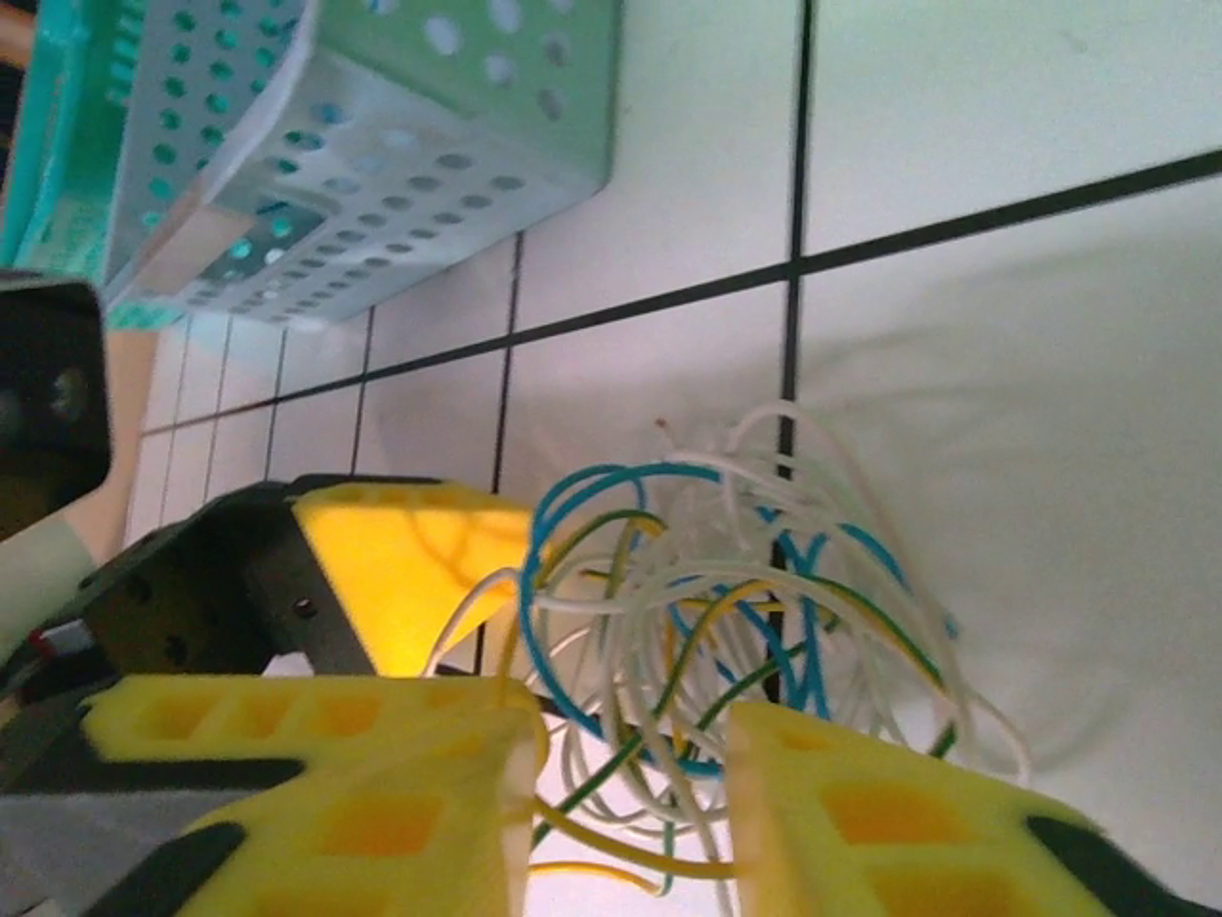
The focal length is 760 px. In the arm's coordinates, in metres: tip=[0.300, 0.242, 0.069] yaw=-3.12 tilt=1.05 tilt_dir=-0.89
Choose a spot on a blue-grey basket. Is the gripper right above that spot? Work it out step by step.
Blue-grey basket: pixel (382, 172)
Where the gripper would land: (859, 725)
Gap right in the picture: about -0.081 m
Gap up in the picture: about 0.131 m
Picture right, in the arm's axes = (cos(yaw), sin(yaw)) = (cos(-3.12), sin(-3.12)) = (-1.000, -0.022)
Picture up, in the arm's axes = (-sin(yaw), cos(yaw)) = (0.022, -1.000)
Move = gap right * picture right + gap up * picture up = -0.081 * (-1.000, -0.022) + 0.131 * (0.022, -1.000) = (0.084, -0.129) m
Goal = tip + move = (0.300, 0.242) + (0.084, -0.129) = (0.384, 0.113) m
Distance to move = sqrt(0.084^2 + (-0.129)^2) = 0.154 m
Lined up (within 0.02 m)? 0.154 >= 0.02, so no
